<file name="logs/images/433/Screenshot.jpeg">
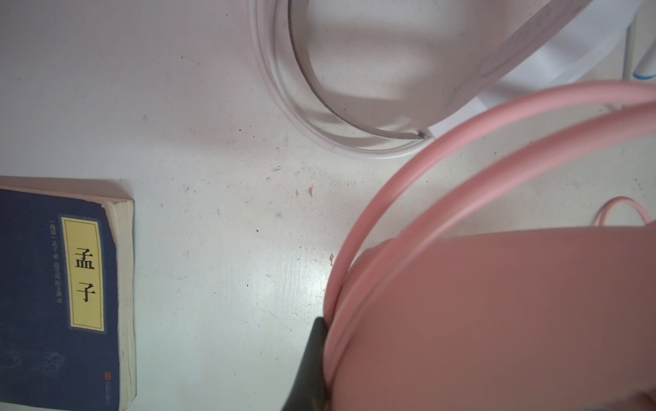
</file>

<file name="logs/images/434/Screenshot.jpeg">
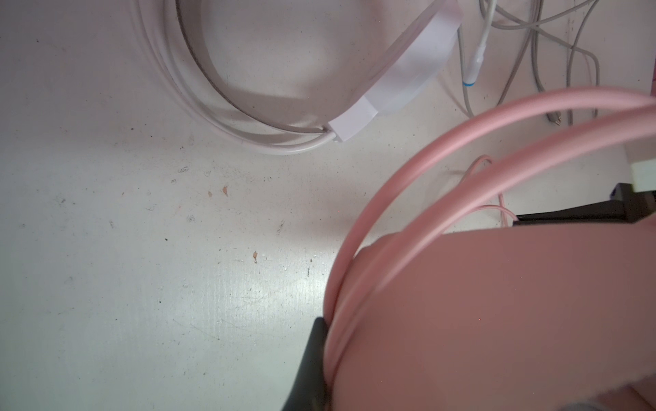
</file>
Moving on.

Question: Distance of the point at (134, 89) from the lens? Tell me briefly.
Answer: The point at (134, 89) sits about 17.3 cm away.

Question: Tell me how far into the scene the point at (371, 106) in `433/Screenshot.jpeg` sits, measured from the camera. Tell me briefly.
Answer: 20.1 cm from the camera.

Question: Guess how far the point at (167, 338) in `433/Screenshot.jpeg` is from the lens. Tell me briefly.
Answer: About 22.0 cm from the camera.

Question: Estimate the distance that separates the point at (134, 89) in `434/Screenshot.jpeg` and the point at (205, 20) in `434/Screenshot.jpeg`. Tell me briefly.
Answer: Best guess: 7.5 cm.

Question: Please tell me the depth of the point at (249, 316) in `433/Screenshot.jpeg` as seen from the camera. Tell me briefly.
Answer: Roughly 22.3 cm from the viewpoint.

